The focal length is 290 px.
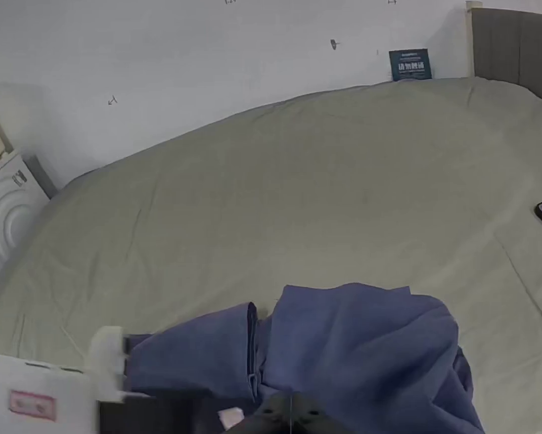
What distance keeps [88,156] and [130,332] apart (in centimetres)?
130.3

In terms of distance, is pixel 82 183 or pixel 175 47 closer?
pixel 175 47

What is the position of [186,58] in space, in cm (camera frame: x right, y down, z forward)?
(-35.3, -66.7, 106.8)

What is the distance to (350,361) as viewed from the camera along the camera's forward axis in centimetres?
20.1

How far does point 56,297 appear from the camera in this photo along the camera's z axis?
0.490 m

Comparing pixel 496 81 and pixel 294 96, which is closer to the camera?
pixel 496 81

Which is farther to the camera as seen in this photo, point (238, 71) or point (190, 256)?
point (238, 71)

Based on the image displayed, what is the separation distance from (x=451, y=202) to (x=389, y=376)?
0.305 m

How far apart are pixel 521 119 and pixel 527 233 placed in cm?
42.3

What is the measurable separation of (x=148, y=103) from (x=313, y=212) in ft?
3.544

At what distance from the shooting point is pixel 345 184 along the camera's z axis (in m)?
0.481

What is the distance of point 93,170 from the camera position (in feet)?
4.414

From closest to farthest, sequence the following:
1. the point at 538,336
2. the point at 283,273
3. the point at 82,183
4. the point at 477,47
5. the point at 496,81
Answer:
the point at 538,336
the point at 283,273
the point at 496,81
the point at 477,47
the point at 82,183

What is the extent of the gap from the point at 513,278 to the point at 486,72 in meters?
1.035

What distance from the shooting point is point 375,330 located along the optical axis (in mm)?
218

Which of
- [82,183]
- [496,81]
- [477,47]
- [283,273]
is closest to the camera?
[283,273]

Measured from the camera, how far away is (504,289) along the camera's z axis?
24.6cm

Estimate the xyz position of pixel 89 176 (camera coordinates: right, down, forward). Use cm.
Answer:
(-86.0, -22.3, 120.3)

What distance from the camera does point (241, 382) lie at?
0.723 ft

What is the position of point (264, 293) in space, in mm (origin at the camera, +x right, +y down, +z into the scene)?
(-9, 93, 345)

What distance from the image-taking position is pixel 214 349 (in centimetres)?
24.9

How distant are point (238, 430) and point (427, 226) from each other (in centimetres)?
36.6

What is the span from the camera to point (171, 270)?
1.427ft
